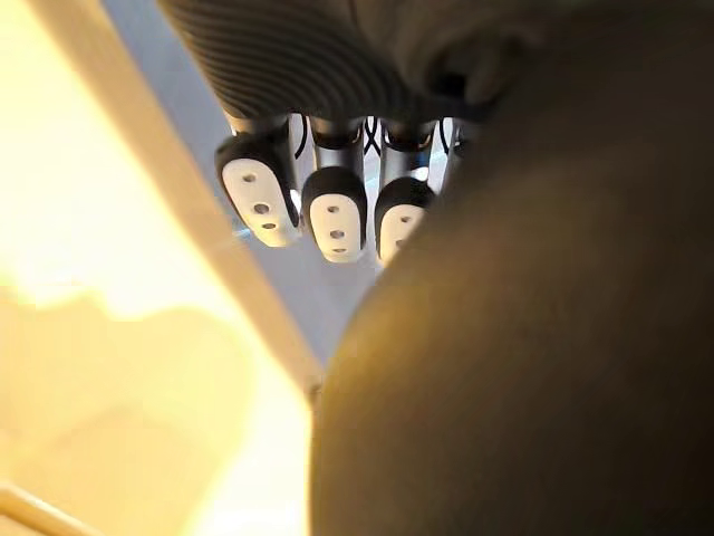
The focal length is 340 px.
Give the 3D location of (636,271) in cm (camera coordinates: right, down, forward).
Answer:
(3.0, 0.0, 3.8)

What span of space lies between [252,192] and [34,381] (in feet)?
0.41

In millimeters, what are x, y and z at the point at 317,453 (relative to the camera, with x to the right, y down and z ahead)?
(-9, 31, 60)

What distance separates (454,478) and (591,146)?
0.160 ft

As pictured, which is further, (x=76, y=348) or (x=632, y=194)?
(x=76, y=348)

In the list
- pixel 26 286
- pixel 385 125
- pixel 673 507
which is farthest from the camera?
pixel 26 286

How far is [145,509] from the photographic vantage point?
6.47 inches

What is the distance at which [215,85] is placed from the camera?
6.6 centimetres

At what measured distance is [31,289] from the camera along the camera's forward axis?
14.1cm

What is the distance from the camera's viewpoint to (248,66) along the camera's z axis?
0.06 meters

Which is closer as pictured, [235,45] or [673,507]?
[673,507]

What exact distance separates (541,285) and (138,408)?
0.20 meters

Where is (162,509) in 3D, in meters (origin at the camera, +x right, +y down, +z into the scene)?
(-0.107, 0.119, 0.172)

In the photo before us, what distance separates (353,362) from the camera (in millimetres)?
59

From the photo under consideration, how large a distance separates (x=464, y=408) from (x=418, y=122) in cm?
5.7

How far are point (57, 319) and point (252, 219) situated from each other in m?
0.12

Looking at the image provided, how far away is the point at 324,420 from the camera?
2.39 inches

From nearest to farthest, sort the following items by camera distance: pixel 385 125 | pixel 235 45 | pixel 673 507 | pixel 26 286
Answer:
pixel 673 507, pixel 235 45, pixel 385 125, pixel 26 286

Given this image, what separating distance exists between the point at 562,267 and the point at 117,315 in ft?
0.71

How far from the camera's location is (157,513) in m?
0.17

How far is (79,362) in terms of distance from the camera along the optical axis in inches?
5.97

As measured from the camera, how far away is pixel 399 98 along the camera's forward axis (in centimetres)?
6.5

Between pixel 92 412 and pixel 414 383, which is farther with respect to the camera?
pixel 92 412
